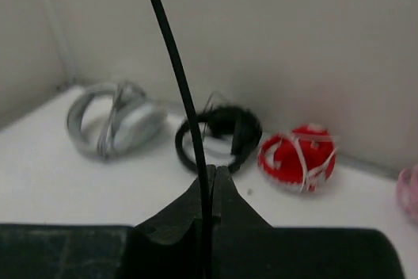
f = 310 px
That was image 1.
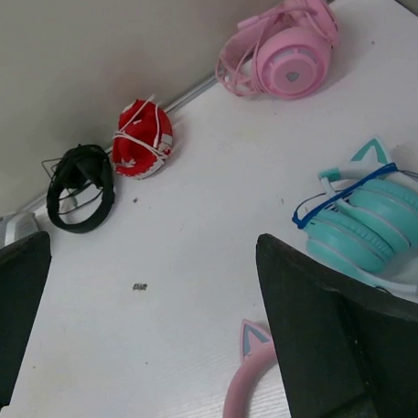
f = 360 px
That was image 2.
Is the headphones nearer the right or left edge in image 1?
left

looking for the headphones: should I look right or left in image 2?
right

